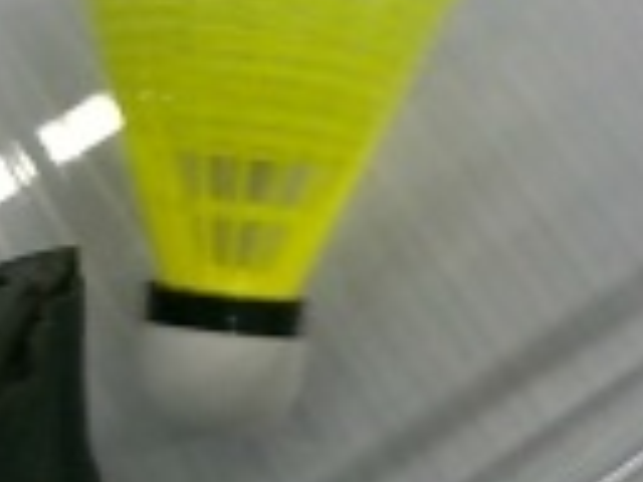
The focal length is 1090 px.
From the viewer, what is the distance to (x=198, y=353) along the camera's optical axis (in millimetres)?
173

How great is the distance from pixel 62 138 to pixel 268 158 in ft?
0.162

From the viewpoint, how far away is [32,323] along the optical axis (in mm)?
90

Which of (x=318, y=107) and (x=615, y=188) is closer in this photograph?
(x=318, y=107)

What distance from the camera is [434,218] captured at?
0.661 ft

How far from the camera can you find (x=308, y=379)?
0.194m

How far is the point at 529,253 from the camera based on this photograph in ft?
0.659

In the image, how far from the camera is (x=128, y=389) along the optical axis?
7.55 inches

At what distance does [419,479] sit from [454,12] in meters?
0.088

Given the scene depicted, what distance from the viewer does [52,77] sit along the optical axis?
0.668 ft

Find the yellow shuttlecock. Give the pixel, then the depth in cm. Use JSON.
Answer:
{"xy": [253, 117], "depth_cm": 17.2}

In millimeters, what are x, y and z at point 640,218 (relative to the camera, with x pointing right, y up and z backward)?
(59, 4, -204)

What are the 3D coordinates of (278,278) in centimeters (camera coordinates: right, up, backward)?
(-0.7, -0.6, -17.4)

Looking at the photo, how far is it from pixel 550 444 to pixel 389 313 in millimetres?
37

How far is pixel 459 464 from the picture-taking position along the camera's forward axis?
192mm

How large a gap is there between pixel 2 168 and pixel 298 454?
0.246ft

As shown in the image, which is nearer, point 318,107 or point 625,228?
point 318,107
